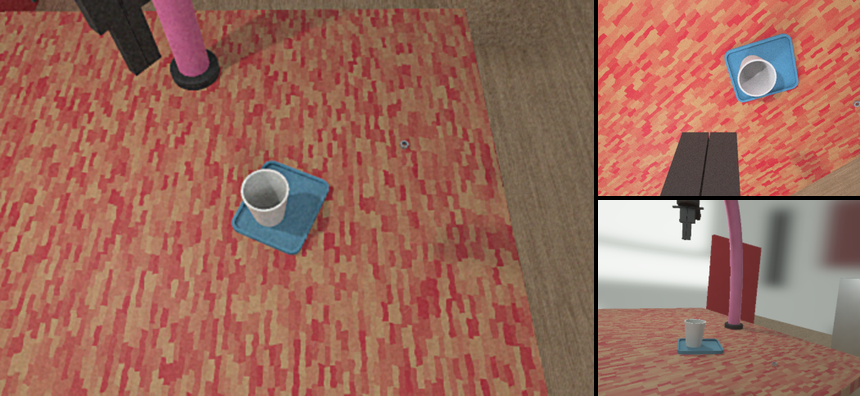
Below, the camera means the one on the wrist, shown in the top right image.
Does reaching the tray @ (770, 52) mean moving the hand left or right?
right

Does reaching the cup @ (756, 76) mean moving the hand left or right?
right

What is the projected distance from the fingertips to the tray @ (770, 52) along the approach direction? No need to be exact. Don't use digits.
thirty-four centimetres

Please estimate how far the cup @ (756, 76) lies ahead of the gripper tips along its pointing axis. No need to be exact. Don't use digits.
thirty-three centimetres

